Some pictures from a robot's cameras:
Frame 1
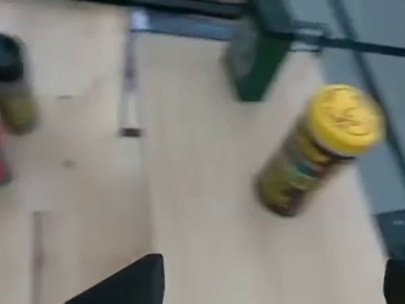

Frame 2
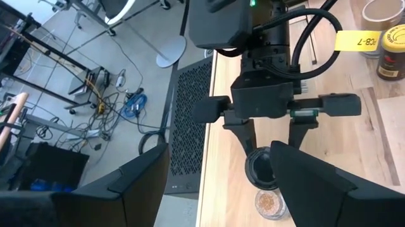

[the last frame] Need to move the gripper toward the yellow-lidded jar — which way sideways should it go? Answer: right
